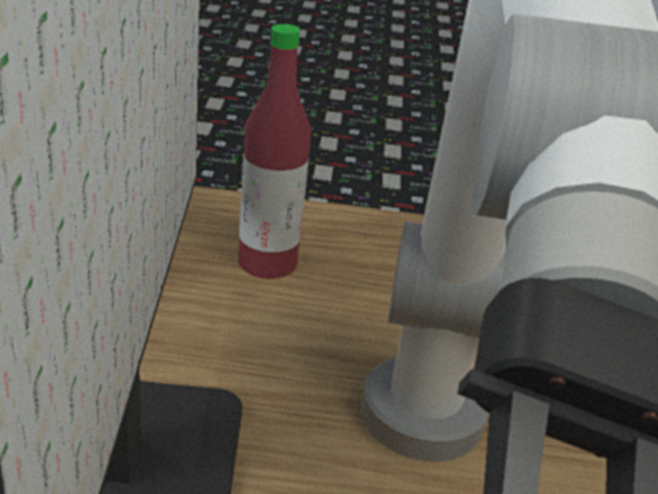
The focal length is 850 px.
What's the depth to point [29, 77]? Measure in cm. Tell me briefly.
Estimated at 34.2 centimeters.
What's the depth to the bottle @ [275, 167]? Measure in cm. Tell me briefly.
Estimated at 97.0 centimeters.
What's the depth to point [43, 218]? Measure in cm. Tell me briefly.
Estimated at 37.8 centimeters.
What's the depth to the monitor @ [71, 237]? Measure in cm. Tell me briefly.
Estimated at 43.2 centimeters.
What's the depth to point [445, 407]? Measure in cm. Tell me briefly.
Estimated at 81.7 centimeters.
